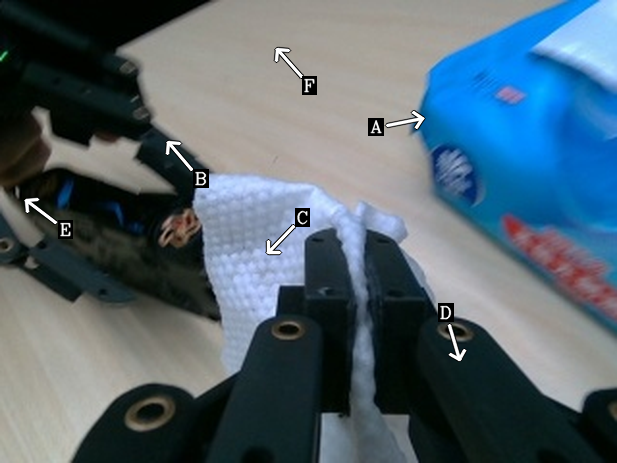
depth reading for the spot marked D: 2.4 inches
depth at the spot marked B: 7.2 inches
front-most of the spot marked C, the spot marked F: the spot marked C
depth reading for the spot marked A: 8.2 inches
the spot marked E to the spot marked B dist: 3.0 inches
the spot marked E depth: 7.6 inches
